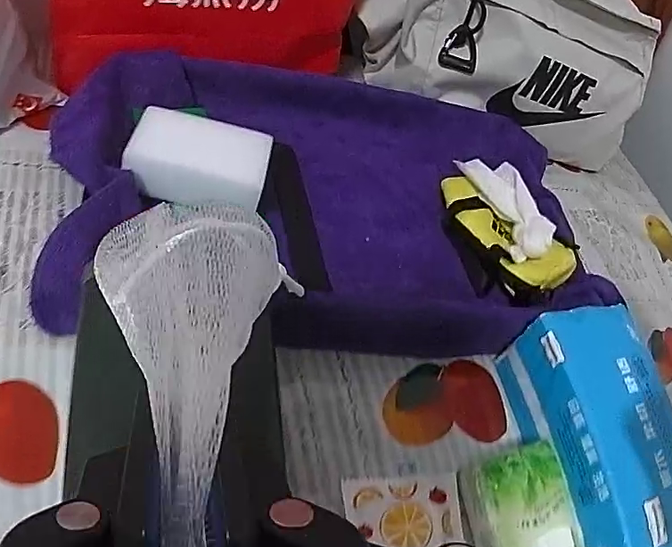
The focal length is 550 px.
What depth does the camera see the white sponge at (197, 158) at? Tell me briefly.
Estimated at 0.29 metres.
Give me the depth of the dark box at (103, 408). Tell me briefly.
Approximately 0.17 metres.
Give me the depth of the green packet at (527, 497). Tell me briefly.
0.25 metres from the camera.
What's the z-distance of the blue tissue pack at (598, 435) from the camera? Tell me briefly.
Approximately 0.25 metres.
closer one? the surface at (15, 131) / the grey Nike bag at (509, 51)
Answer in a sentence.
The surface at (15, 131) is closest.
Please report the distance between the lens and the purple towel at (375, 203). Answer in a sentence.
I'd estimate 0.38 metres.
